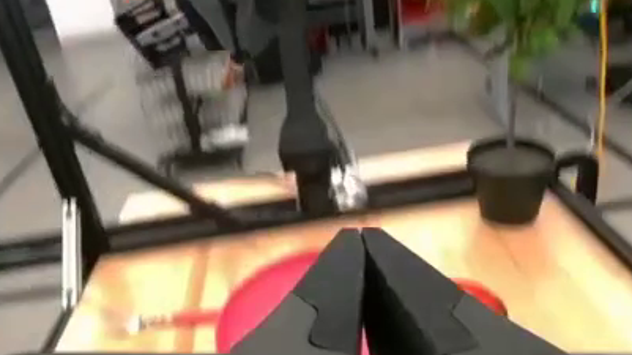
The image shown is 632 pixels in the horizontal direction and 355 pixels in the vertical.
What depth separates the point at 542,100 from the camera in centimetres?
307.9

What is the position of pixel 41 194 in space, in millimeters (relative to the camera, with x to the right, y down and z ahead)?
(-1598, 99, 2929)

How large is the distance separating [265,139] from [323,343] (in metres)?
2.964

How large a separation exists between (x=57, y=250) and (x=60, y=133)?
8.43 inches

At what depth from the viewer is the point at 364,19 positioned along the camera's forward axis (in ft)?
14.048

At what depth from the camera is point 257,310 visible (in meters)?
0.631

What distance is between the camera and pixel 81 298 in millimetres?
717

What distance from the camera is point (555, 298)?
589 mm

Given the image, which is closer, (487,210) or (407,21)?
(487,210)

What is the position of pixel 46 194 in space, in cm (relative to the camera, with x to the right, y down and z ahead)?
(-156.4, 9.9, 291.8)

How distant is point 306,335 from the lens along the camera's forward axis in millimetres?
62

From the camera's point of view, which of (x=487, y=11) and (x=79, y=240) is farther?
(x=79, y=240)

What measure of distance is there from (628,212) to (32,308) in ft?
7.830

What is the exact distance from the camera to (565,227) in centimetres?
69.7

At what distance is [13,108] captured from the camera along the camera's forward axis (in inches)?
172.00

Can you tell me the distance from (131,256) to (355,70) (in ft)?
11.630

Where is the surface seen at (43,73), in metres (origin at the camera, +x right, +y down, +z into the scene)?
(-0.371, -0.142, 0.678)

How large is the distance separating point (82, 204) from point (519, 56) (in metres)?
0.641

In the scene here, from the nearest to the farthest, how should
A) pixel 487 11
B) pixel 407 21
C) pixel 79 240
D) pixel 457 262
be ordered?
pixel 487 11, pixel 457 262, pixel 79 240, pixel 407 21

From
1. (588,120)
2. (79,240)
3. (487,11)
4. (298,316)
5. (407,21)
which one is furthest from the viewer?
(407,21)

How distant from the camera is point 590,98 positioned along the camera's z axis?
2.992 metres

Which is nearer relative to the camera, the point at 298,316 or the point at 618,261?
the point at 298,316

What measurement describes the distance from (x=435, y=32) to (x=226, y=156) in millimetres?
2376
